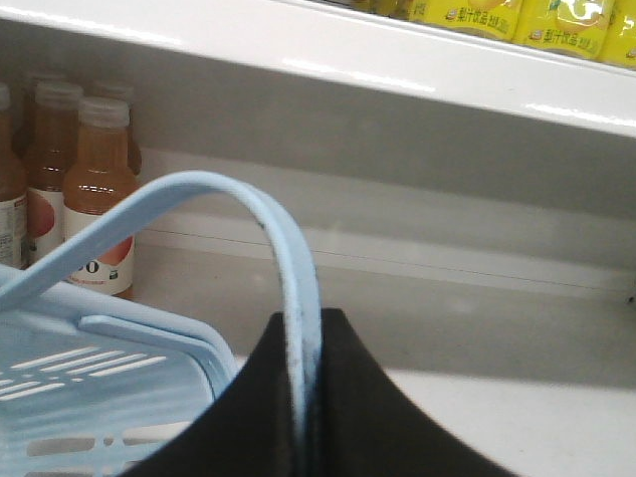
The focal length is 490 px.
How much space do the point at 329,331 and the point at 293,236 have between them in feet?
0.079

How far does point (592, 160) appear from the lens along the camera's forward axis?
63.9 centimetres

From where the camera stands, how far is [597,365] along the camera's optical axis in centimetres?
60.4

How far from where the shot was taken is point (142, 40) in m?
0.199

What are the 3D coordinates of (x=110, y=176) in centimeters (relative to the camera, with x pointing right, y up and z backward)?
(-17.7, 5.3, -42.1)

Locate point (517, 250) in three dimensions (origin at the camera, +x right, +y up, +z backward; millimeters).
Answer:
(270, -16, -686)

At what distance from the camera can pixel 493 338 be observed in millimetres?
603

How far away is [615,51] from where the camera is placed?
257mm

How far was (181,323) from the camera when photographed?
0.754 ft

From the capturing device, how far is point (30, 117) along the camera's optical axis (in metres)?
0.468

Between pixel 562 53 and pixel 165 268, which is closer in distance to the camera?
pixel 562 53

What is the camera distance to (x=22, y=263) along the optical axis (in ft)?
1.460

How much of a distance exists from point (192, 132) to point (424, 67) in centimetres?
40.1

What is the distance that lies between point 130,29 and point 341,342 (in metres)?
0.163

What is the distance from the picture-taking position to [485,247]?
0.678 metres

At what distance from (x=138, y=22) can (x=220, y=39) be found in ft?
0.107

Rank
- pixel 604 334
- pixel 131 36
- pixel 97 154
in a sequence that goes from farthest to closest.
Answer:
pixel 604 334, pixel 97 154, pixel 131 36

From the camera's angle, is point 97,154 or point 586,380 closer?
point 97,154

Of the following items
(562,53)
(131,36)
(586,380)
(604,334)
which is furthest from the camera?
(604,334)

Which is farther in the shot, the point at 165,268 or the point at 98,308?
the point at 165,268

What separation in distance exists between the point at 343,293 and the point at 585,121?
41.2cm

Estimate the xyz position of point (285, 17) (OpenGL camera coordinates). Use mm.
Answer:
(-14, 93, -207)

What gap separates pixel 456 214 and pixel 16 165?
1.625 ft
